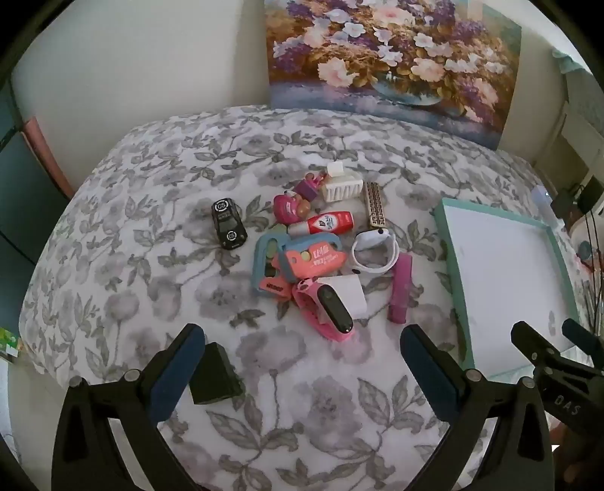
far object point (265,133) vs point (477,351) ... point (265,133)
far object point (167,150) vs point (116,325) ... point (167,150)
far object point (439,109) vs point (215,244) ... point (439,109)
